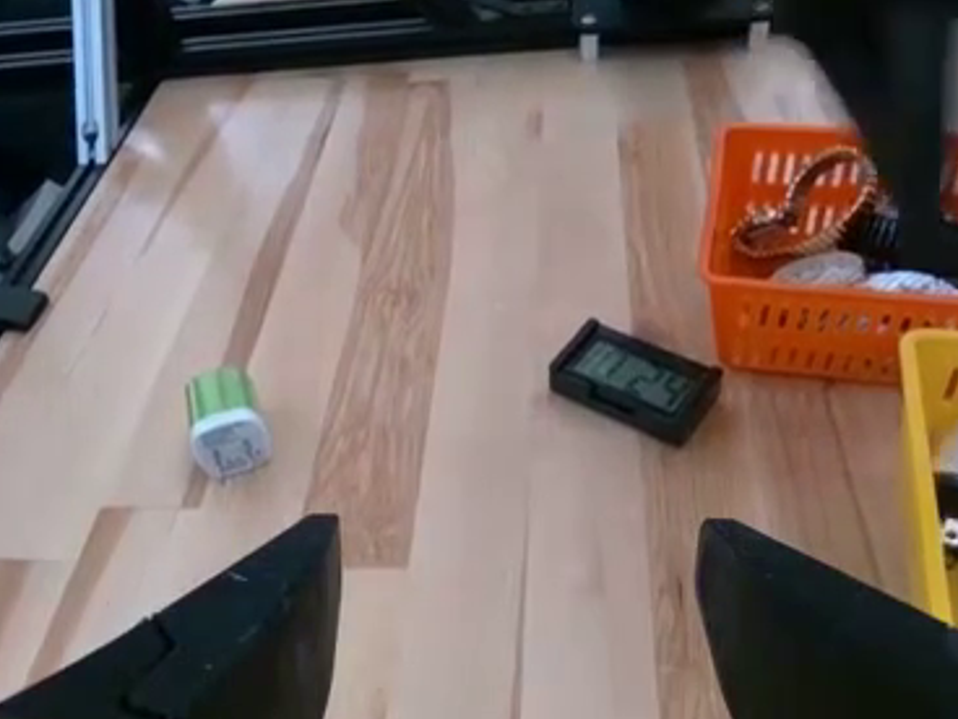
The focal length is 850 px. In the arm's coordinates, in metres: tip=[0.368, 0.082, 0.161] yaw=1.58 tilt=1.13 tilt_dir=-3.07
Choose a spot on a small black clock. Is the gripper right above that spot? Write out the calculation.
Small black clock: pixel (615, 373)
Where the gripper would land: below the image
Offset right in the image ≈ 0.041 m
Offset up in the image ≈ 0.191 m
Image right, in the arm's axes = (cos(yaw), sin(yaw)) = (cos(1.58), sin(1.58)) = (-0.009, 1.000)
Image up, in the arm's axes = (-sin(yaw), cos(yaw)) = (-1.000, -0.009)
Move = offset right * image right + offset up * image up = 0.041 * (-0.009, 1.000) + 0.191 * (-1.000, -0.009) = (-0.191, 0.039) m
Target = tip + move = (0.368, 0.082) + (-0.191, 0.039) = (0.177, 0.121) m
Distance to move = sqrt((-0.191)^2 + 0.039^2) = 0.195 m
Lined up (within 0.02 m)? 0.195 >= 0.02, so no
